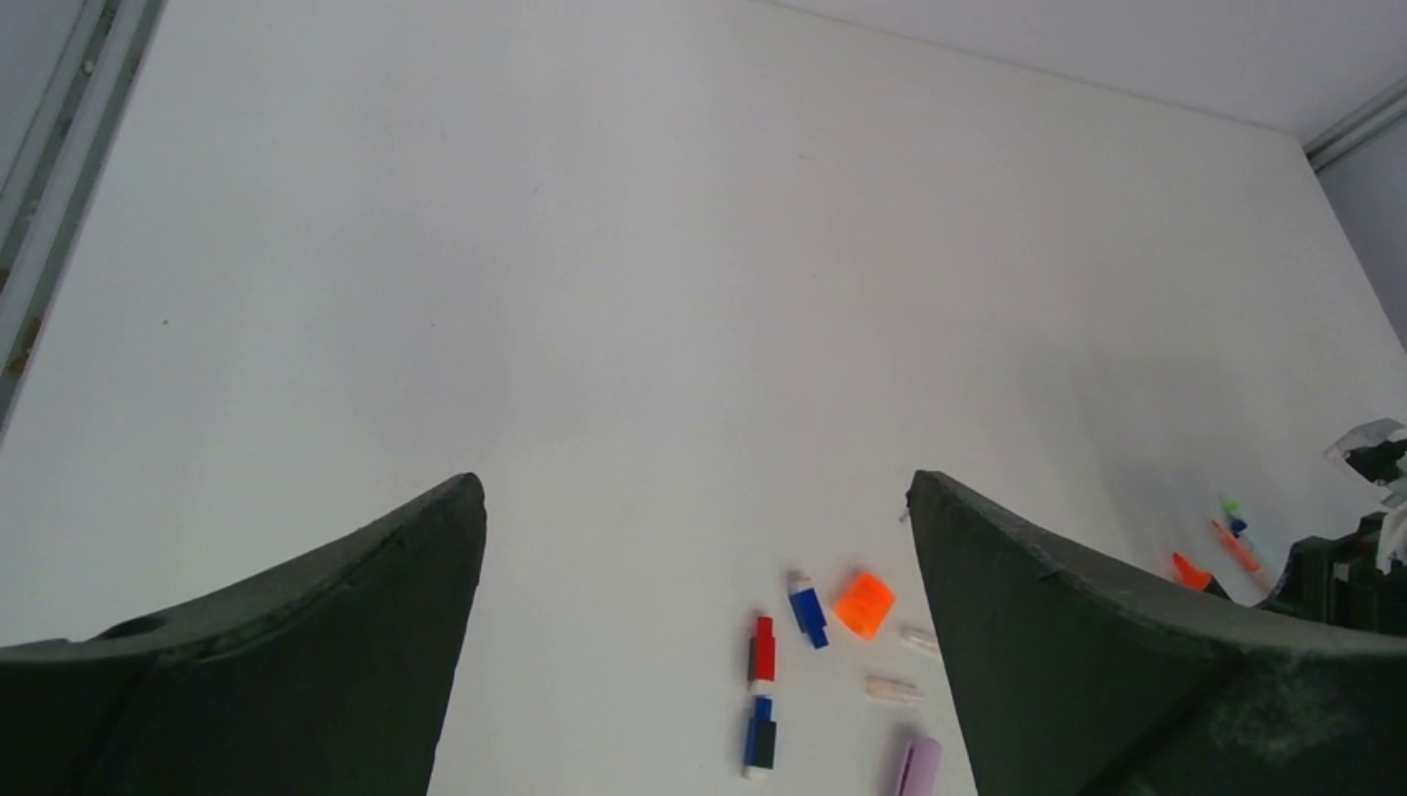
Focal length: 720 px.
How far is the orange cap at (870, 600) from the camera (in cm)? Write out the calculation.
Physical span ≈ 3.5 cm
Opposite edges: (850, 627), (884, 582)
Span in pixels = √((884 - 850)² + (627 - 582)²) = 56 px
Depth = focal length · physical span / span in pixels = 720 · 3.5 / 56 = 45.0 cm
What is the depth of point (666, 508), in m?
0.422
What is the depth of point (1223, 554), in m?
0.535
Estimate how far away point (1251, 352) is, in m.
0.642
